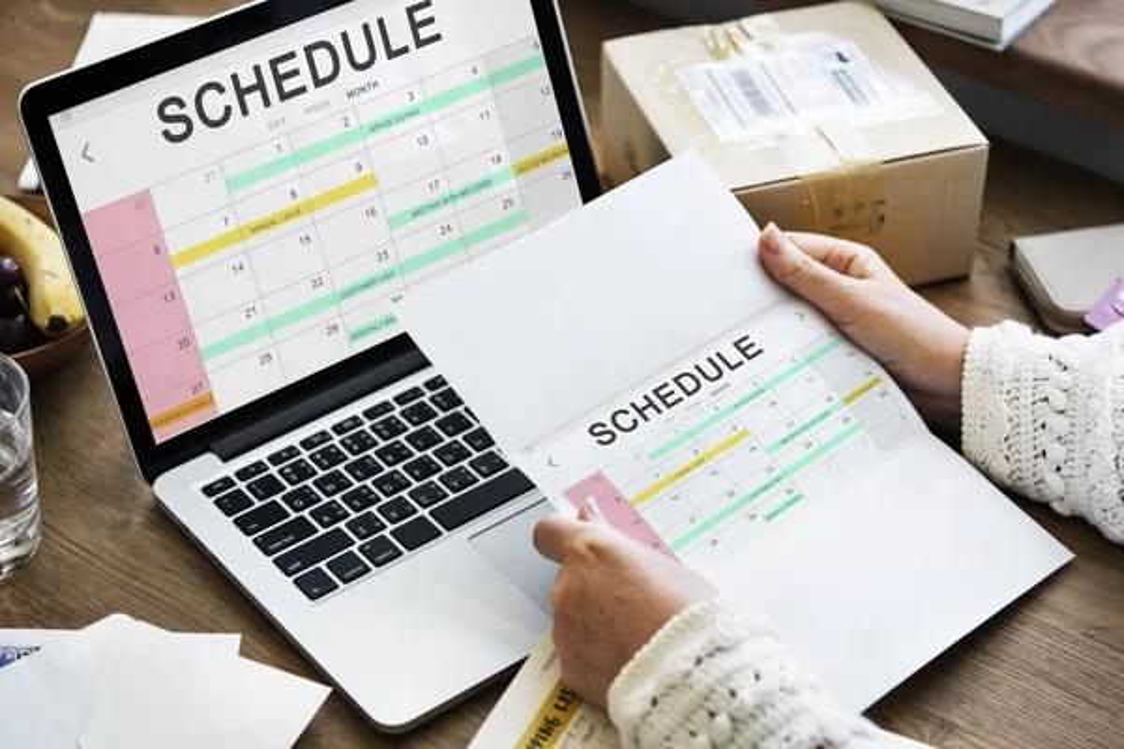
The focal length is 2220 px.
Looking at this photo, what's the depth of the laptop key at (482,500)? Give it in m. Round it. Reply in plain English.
About 1.7 metres from the camera.
